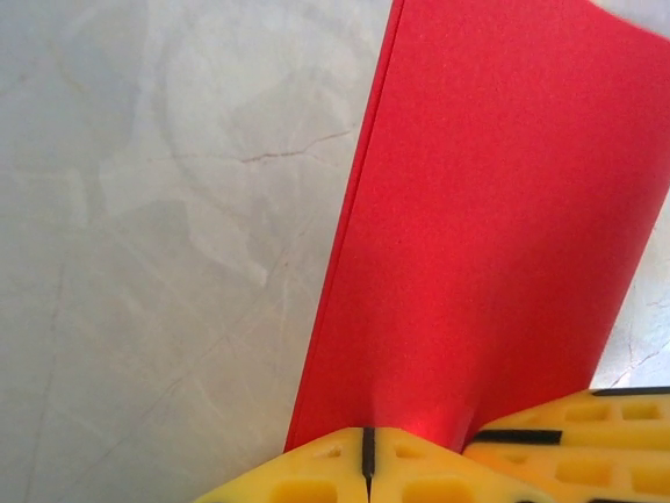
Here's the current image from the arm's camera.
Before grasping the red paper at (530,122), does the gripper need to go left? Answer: no
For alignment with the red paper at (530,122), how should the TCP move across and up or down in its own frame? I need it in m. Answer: It's 0.032 m to the right and 0.061 m up.
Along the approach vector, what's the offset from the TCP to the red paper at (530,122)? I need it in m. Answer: I'd say 0.025 m.
